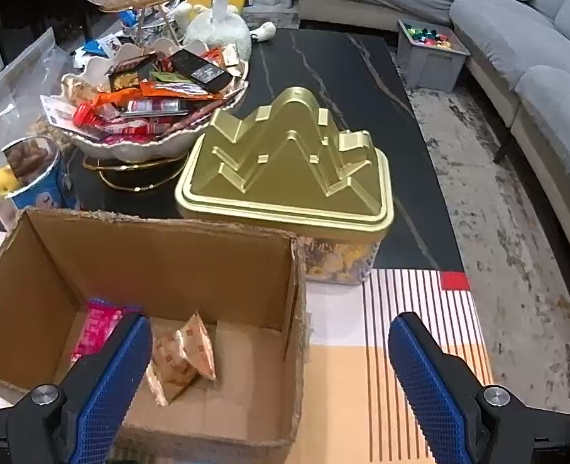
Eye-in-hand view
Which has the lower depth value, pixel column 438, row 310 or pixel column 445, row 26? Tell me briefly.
pixel column 438, row 310
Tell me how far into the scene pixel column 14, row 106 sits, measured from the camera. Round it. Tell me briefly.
Estimated at 44 centimeters.
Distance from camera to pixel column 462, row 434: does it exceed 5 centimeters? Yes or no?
Yes
